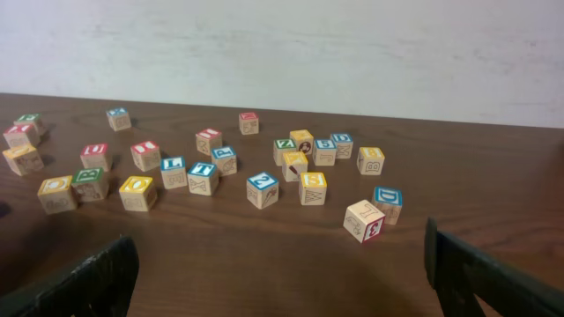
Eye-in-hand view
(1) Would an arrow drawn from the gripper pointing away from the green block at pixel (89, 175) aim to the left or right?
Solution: right
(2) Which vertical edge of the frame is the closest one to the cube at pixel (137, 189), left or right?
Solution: left
